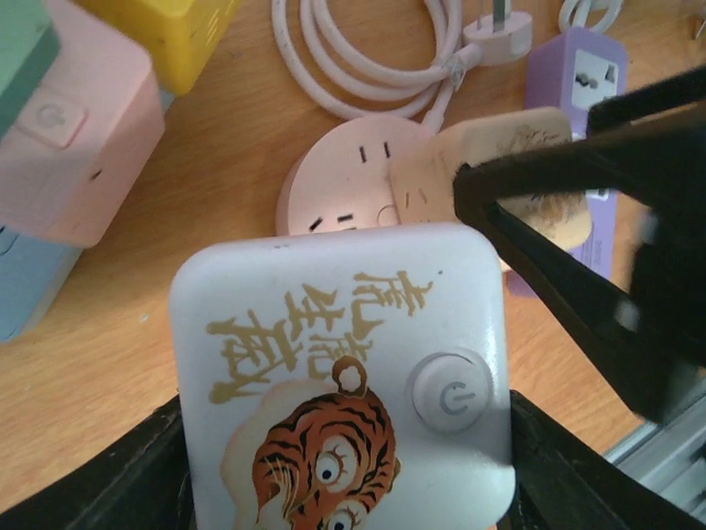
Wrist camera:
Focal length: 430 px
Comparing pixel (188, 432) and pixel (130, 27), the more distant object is pixel (130, 27).
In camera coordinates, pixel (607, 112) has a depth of 6.5 inches.
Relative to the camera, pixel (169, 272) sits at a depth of 7.8 inches.
